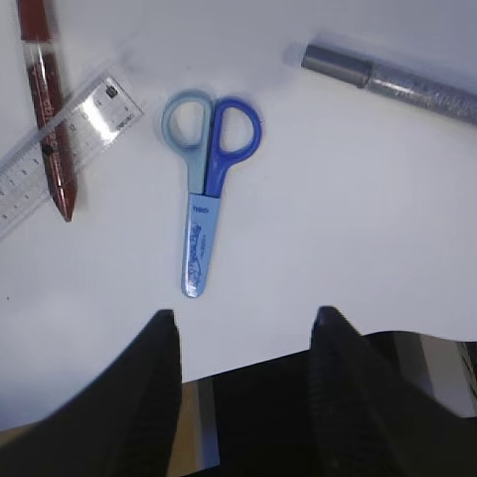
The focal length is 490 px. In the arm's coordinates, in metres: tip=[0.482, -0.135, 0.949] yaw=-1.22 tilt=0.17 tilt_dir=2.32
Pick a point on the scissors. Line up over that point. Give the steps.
Scissors: at (208, 161)
Where the gripper would land: (282, 129)
Offset right in the picture ~ -0.039 m
Offset up in the picture ~ -0.018 m
Picture right, in the arm's axes = (cos(yaw), sin(yaw)) = (cos(-1.22), sin(-1.22)) = (0.344, -0.939)
Picture up, in the arm's axes = (-sin(yaw), cos(yaw)) = (0.939, 0.344)
Move = offset right * picture right + offset up * picture up = -0.039 * (0.344, -0.939) + (-0.018) * (0.939, 0.344) = (-0.030, 0.030) m
Goal = tip + move = (0.482, -0.135) + (-0.030, 0.030) = (0.452, -0.105) m
Length of the move = sqrt((-0.030)**2 + 0.030**2) = 0.042 m
Lined up to begin with (within 0.02 m)? 0.042 >= 0.02, so no
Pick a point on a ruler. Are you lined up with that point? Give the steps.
Ruler: at (101, 111)
Where the gripper would land: (282, 129)
Offset right in the picture ~ -0.094 m
Offset up in the picture ~ 0.009 m
Picture right, in the arm's axes = (cos(yaw), sin(yaw)) = (cos(-1.22), sin(-1.22)) = (0.344, -0.939)
Picture up, in the arm's axes = (-sin(yaw), cos(yaw)) = (0.939, 0.344)
Move = offset right * picture right + offset up * picture up = -0.094 * (0.344, -0.939) + 0.009 * (0.939, 0.344) = (-0.024, 0.091) m
Goal = tip + move = (0.482, -0.135) + (-0.024, 0.091) = (0.458, -0.044) m
Length of the move = sqrt((-0.024)**2 + 0.091**2) = 0.094 m
Lined up (within 0.02 m)? 0.094 >= 0.02, so no
